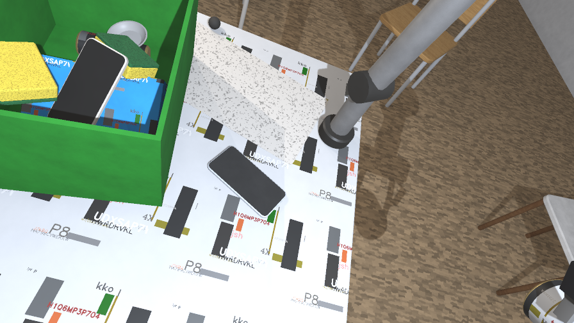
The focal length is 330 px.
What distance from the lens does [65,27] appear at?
0.72 m

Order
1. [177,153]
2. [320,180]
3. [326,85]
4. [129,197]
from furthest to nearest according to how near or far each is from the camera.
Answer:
1. [326,85]
2. [320,180]
3. [177,153]
4. [129,197]

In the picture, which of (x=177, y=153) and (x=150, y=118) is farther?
(x=177, y=153)

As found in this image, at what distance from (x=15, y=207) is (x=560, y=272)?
2722 millimetres

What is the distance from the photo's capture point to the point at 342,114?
0.73 m

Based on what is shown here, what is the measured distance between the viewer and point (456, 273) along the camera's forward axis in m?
1.82

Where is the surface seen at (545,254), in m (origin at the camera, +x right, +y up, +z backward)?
(1.652, -0.596, -2.103)

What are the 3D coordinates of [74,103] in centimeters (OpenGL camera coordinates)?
(-32.7, 8.9, -50.7)

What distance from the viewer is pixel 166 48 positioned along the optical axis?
30.63 inches

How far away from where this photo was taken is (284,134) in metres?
0.77

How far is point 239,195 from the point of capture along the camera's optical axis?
648mm

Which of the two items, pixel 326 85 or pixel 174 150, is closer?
pixel 174 150

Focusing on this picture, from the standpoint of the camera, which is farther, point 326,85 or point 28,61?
point 326,85

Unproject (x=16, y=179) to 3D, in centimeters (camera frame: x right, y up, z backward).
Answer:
(-41.5, -2.7, -50.5)

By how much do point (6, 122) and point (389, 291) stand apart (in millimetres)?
1671

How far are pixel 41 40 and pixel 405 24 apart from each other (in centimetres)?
199.6

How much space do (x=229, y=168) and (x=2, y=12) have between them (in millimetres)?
453

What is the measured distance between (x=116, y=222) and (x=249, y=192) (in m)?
0.24

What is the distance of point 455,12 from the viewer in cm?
47.5

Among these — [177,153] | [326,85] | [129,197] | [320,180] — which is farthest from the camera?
[326,85]

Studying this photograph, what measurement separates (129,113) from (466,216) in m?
2.09

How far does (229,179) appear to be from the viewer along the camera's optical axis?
657 millimetres

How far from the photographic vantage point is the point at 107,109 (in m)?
0.54
